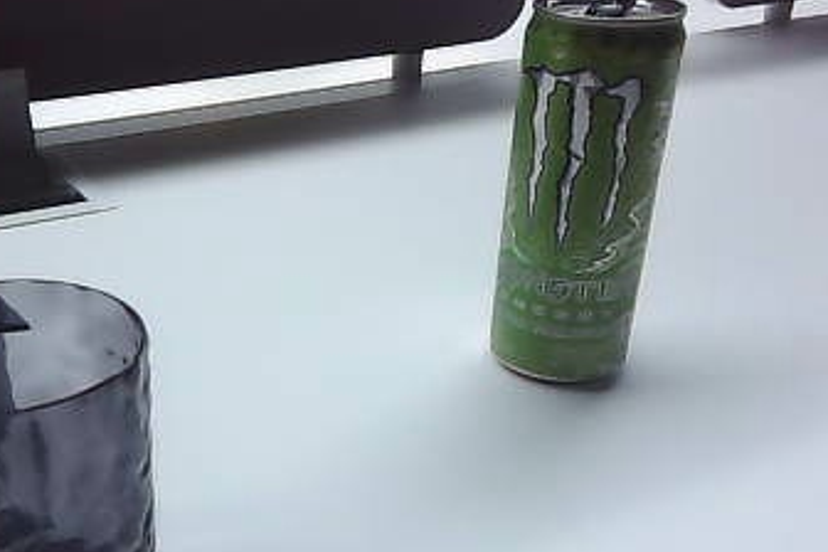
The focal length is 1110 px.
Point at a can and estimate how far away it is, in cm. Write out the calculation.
Location: (600, 55)
Opposite edges: (511, 170), (654, 195)
Span in the image = √((654 - 511)² + (195 - 170)²) = 145 px
Actual span ≈ 5.4 cm
Distance from the camera = focal length × actual span / span in the image = 1110 × 5.4 / 145 = 41.3 cm
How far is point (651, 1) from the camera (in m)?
0.409
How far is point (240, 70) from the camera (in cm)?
76.9
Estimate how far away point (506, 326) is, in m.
0.463
